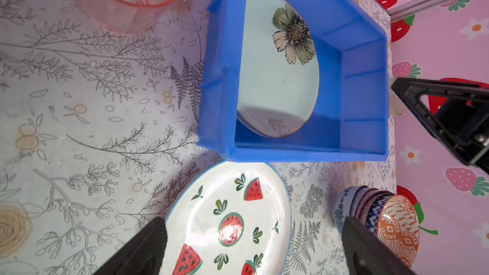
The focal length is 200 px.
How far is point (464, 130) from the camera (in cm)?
18.6
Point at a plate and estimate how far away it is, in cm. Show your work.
Location: (278, 86)
Edges: (275, 137), (285, 1)
Size in the image = √((285 − 275)² + (137 − 1)²) = 136 px
Physical size ≈ 19.9 cm
Depth = focal length × physical size / size in the image = 200 × 19.9 / 136 = 29.3 cm
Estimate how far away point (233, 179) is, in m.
0.28
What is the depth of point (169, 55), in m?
0.24
